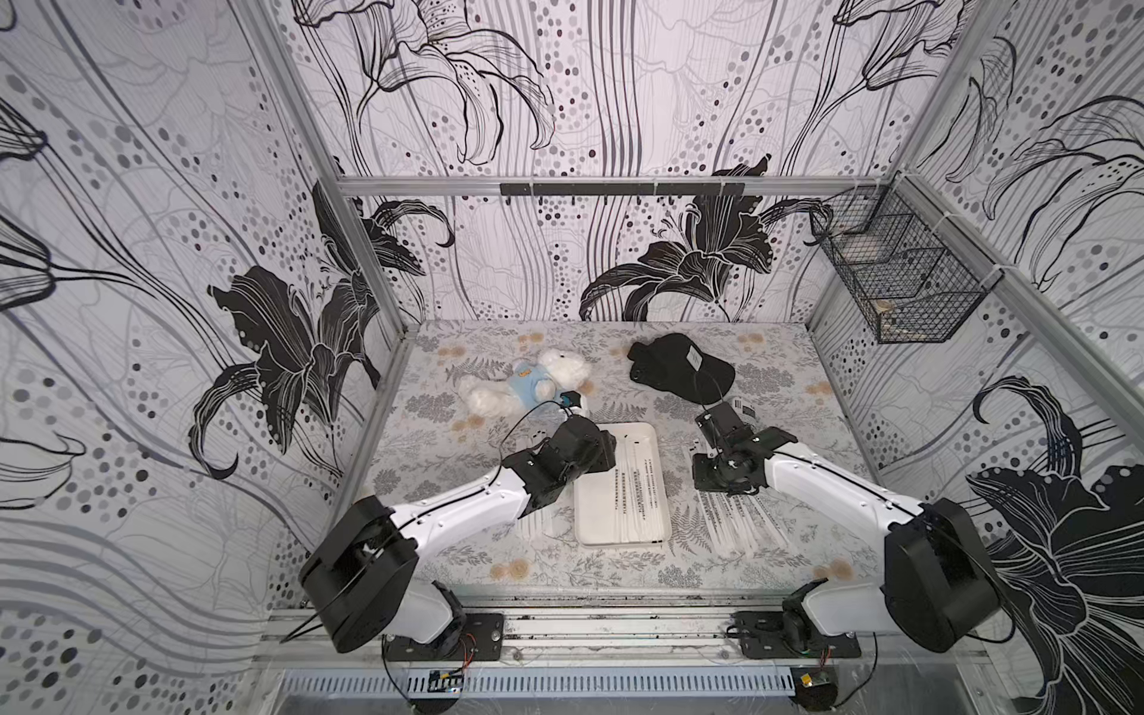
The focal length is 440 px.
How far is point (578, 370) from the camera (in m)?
1.021
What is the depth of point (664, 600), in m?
0.815
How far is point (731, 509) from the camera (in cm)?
88.9
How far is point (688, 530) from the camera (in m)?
0.876
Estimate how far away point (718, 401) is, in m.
1.073
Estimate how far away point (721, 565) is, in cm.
83.3
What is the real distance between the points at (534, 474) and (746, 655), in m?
0.491
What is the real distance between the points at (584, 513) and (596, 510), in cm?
2.6
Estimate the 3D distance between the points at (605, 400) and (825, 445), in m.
0.517
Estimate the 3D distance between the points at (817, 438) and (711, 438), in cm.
43.8
